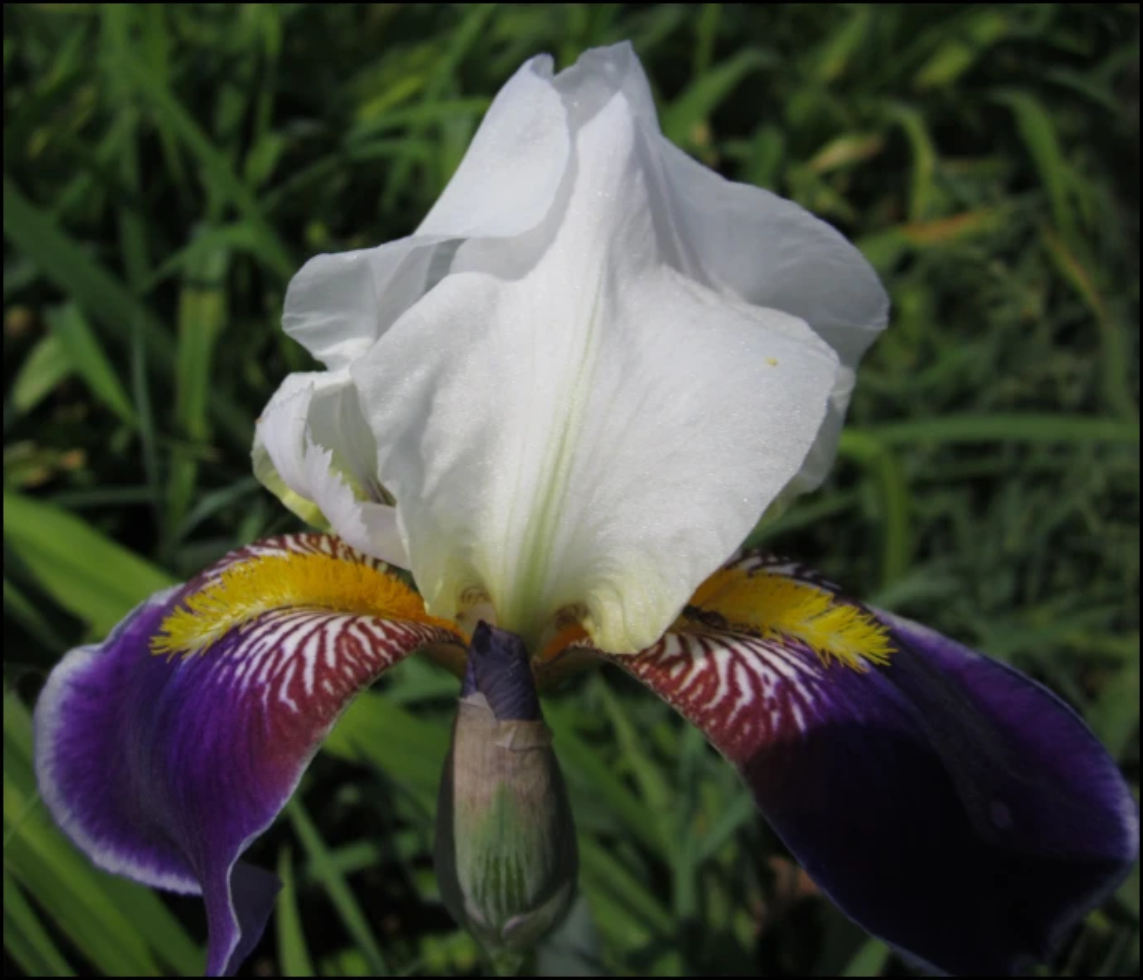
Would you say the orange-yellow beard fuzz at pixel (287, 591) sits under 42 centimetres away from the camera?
yep
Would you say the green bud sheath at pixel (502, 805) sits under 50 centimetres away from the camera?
yep
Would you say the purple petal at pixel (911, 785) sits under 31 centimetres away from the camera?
yep
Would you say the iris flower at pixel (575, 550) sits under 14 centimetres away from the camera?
nope
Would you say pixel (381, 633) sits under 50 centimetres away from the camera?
yep
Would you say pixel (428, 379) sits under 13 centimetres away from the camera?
nope
